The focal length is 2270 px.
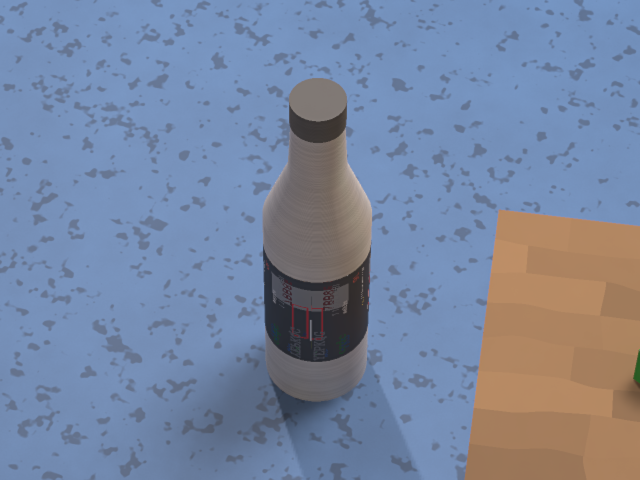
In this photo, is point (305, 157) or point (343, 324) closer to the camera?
point (305, 157)

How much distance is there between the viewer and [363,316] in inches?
50.79

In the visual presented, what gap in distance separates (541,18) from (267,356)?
1.117ft

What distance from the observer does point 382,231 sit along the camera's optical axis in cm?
140.8

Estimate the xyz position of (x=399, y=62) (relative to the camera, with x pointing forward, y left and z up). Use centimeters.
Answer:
(149.6, -5.2, 11.7)

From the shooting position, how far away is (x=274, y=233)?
48.25 inches

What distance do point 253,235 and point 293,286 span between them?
0.538 feet

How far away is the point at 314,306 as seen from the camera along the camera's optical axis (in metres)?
1.256

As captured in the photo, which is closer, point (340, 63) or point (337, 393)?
point (337, 393)

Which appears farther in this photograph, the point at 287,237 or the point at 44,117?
the point at 44,117

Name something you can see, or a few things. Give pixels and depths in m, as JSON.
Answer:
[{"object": "bottle", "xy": [316, 253], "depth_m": 1.219}]

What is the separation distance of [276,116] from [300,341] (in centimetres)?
22.9

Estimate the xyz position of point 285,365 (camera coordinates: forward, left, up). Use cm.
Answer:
(131.0, 2.0, -7.2)

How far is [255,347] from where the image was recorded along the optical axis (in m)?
1.352

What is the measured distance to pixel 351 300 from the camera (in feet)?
4.143

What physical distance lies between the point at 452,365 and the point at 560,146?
0.614 feet

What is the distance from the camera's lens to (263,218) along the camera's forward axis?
123.5cm

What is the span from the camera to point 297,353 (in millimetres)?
1294
